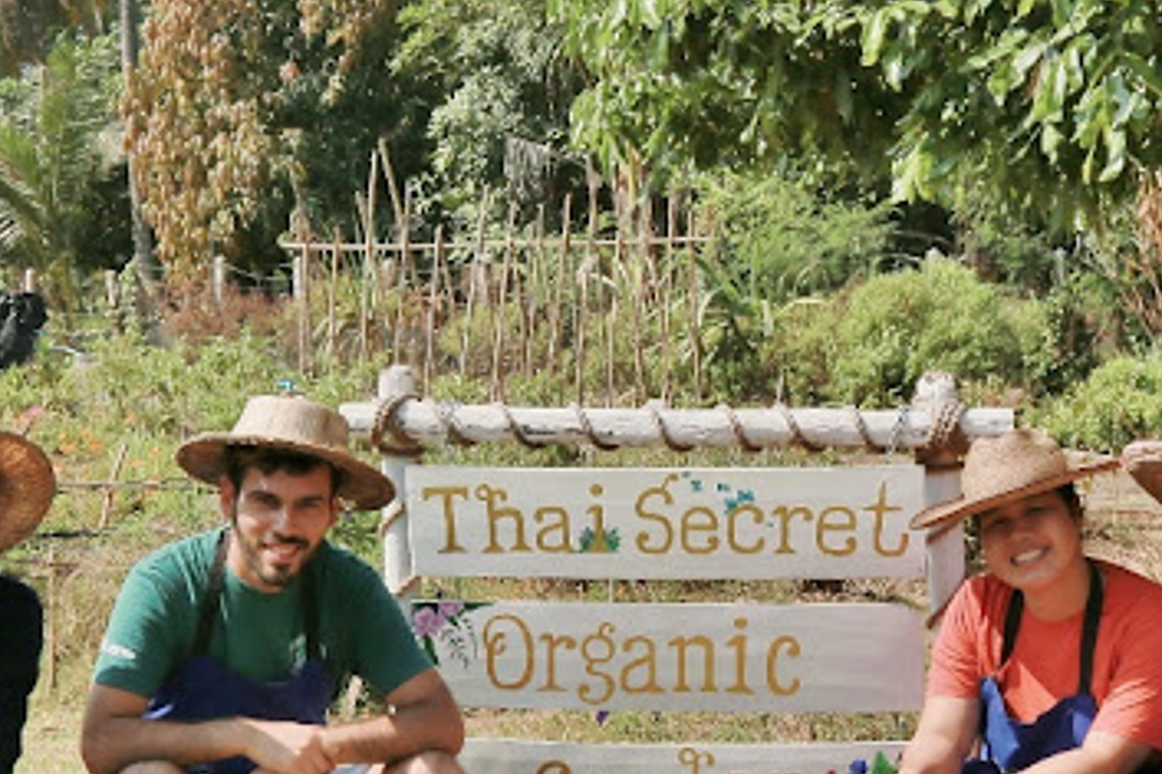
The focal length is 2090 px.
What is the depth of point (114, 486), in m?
9.062
